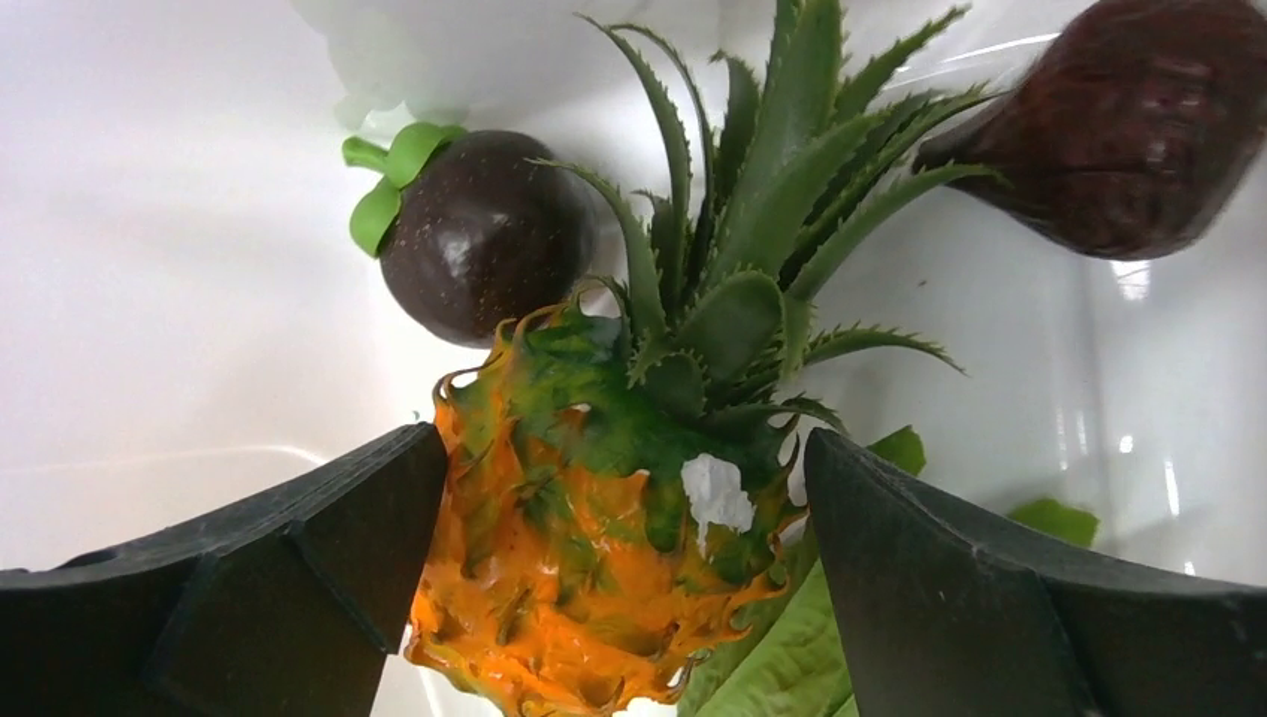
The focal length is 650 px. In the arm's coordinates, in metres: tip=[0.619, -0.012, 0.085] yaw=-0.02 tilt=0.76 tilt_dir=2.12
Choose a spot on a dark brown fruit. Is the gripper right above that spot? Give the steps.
Dark brown fruit: at (1143, 120)
Where the gripper would land: (621, 437)
Gap right in the picture ≈ 0.090 m
Gap up in the picture ≈ 0.068 m
Picture right, in the arm's axes = (cos(yaw), sin(yaw)) = (cos(-0.02), sin(-0.02)) = (1.000, -0.020)
Picture up, in the arm's axes = (-sin(yaw), cos(yaw)) = (0.020, 1.000)
Move = gap right · picture right + gap up · picture up = 0.090 · (1.000, -0.020) + 0.068 · (0.020, 1.000) = (0.091, 0.066) m
New position = tip + move = (0.619, -0.012) + (0.091, 0.066) = (0.710, 0.054) m
Length of the move = √(0.091² + 0.066²) = 0.112 m
Lined up (within 0.02 m)? 0.112 ≥ 0.02, so no
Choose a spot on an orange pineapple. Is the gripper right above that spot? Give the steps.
Orange pineapple: at (598, 583)
Where the gripper would land: (621, 437)
Gap right in the picture ≈ 0.014 m, ignoring height (the point only appears left of the landing spot because of the viewpoint)
Gap up in the picture ≈ -0.013 m
Picture right, in the arm's axes = (cos(yaw), sin(yaw)) = (cos(-0.02), sin(-0.02)) = (1.000, -0.020)
Picture up, in the arm's axes = (-sin(yaw), cos(yaw)) = (0.020, 1.000)
Move = gap right · picture right + gap up · picture up = 0.014 · (1.000, -0.020) + (-0.013) · (0.020, 1.000) = (0.014, -0.013) m
New position = tip + move = (0.619, -0.012) + (0.014, -0.013) = (0.633, -0.025) m
Length of the move = √(0.014² + (-0.013)²) = 0.019 m
Lined up (within 0.02 m)? 0.019 < 0.02, so yes
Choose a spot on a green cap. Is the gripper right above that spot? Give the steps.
Green cap: at (410, 154)
Where the gripper would land: (621, 437)
Gap right in the picture ≈ -0.068 m
Gap up in the picture ≈ 0.065 m
Picture right, in the arm's axes = (cos(yaw), sin(yaw)) = (cos(-0.02), sin(-0.02)) = (1.000, -0.020)
Picture up, in the arm's axes = (-sin(yaw), cos(yaw)) = (0.020, 1.000)
Move = gap right · picture right + gap up · picture up = -0.068 · (1.000, -0.020) + 0.065 · (0.020, 1.000) = (-0.067, 0.066) m
New position = tip + move = (0.619, -0.012) + (-0.067, 0.066) = (0.552, 0.054) m
Length of the move = √((-0.067)² + 0.066²) = 0.094 m
Lined up (within 0.02 m)? 0.094 ≥ 0.02, so no
